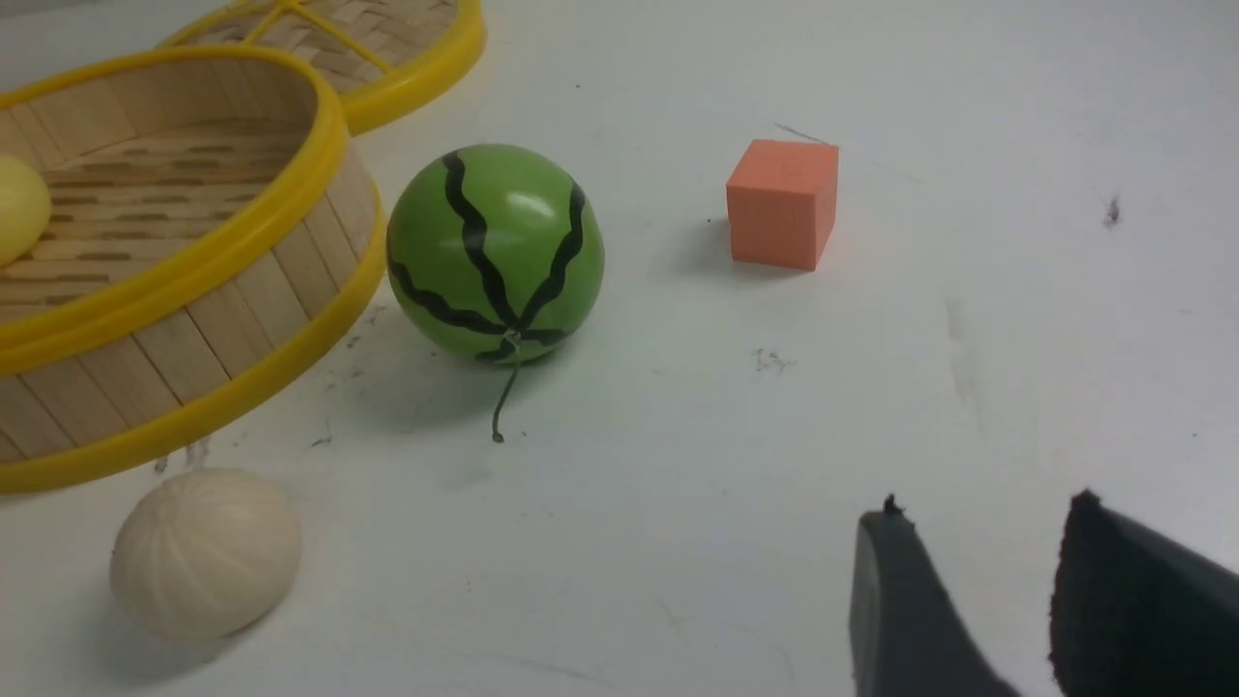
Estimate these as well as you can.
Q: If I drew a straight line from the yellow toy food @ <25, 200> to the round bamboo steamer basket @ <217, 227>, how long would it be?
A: Approximately 83 millimetres.
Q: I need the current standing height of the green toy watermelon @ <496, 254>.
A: Approximately 77 millimetres.
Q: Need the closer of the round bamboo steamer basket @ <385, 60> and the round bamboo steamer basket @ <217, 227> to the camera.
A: The round bamboo steamer basket @ <217, 227>.
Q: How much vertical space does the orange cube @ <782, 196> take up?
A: Approximately 36 millimetres.
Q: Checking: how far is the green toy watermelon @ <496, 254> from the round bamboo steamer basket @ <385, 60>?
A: Approximately 276 millimetres.
